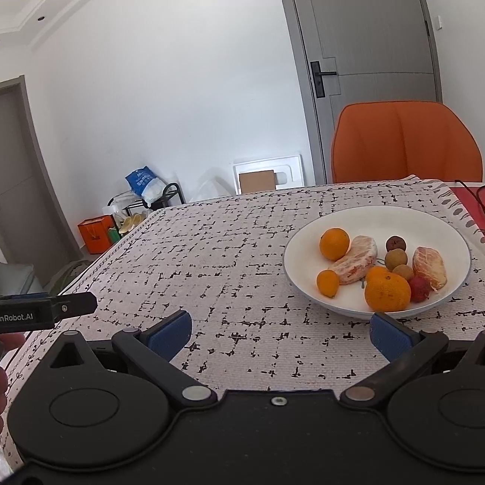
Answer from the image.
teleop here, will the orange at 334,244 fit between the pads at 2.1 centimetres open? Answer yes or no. no
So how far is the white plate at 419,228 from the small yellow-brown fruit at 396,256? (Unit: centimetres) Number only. 7.3
